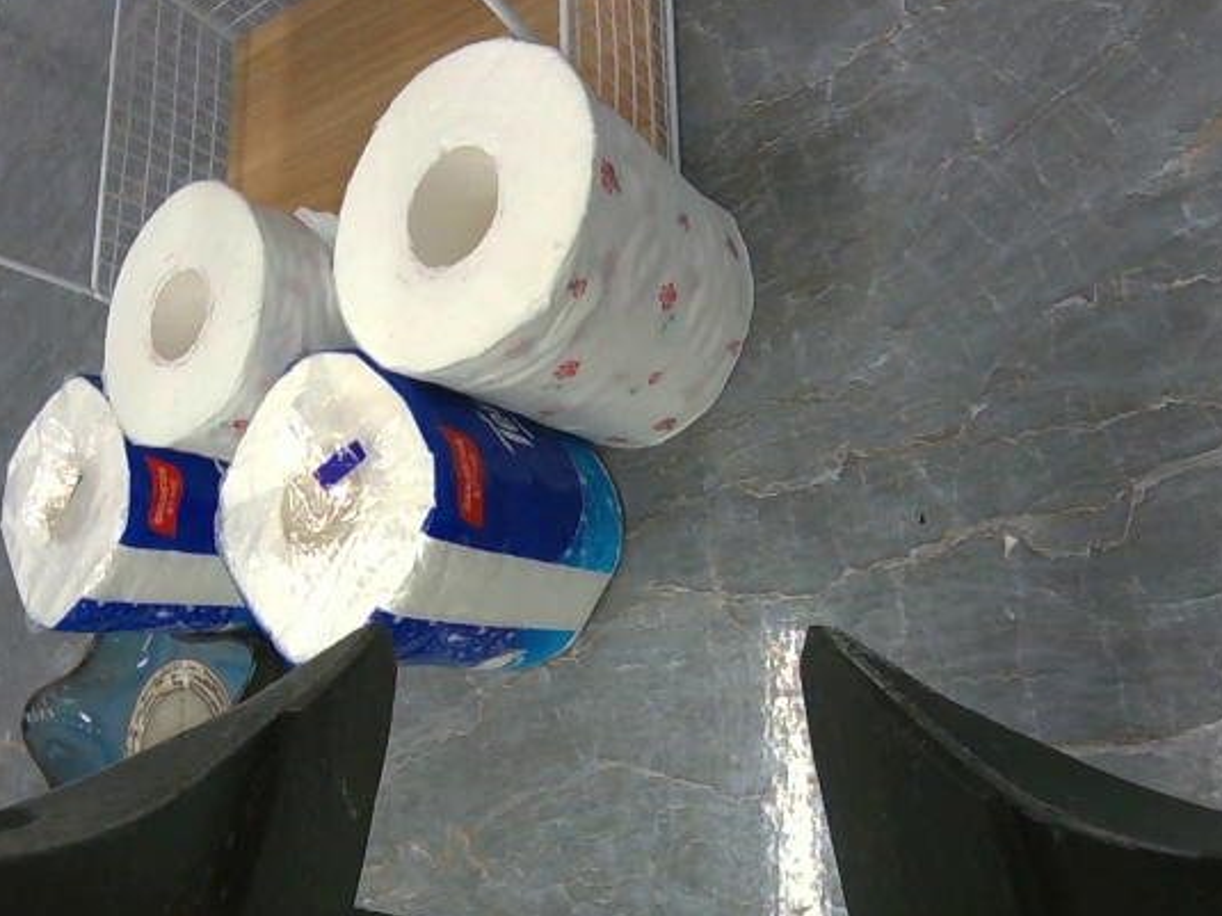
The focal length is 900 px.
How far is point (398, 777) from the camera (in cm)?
41.3
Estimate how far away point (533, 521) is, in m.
0.310
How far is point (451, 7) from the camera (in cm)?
44.4
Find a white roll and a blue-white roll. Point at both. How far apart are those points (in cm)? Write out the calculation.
White roll: at (528, 263), depth ≈ 25.8 cm
Blue-white roll: at (400, 503), depth ≈ 27.7 cm
Gap across the image ≈ 8.0 cm
Depth gap = 27.7 − 25.8 = 1.9 cm
Total distance = √(gap across the image² + depth gap²) = √(8.0² + 1.9²) = 8.2 cm
